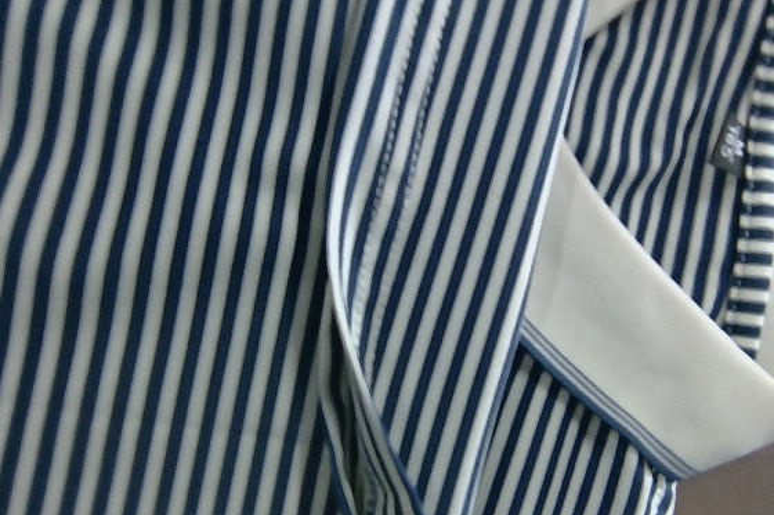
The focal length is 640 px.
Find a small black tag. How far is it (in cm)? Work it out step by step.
Pixel: (729, 149)
Edge pixels: (724, 169), (741, 124)
Span in the image = sqrt((741 - 724)^2 + (169 - 124)^2) = 48 px
Real span: about 1.4 cm
Depth = focal length * real span / span in the image = 640 * 1.4 / 48 = 18.7 cm
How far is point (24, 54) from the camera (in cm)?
13.4
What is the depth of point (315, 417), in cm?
15.0
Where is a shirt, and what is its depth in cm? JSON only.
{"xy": [391, 290], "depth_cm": 15.2}
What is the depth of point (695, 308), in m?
0.17
